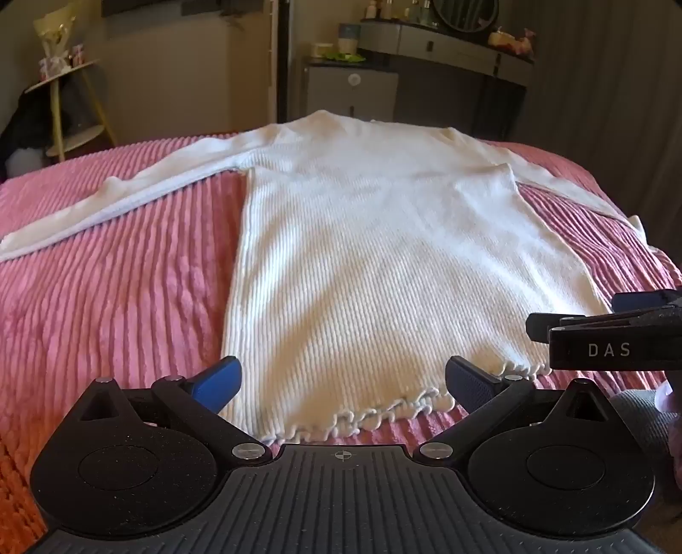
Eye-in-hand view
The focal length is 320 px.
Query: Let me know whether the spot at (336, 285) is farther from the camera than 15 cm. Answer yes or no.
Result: Yes.
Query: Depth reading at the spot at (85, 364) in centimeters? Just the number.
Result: 17.5
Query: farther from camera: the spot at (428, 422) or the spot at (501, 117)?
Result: spot at (501, 117)
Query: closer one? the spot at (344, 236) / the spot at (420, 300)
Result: spot at (420, 300)
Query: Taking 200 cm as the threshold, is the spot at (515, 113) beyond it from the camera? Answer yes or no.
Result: No.
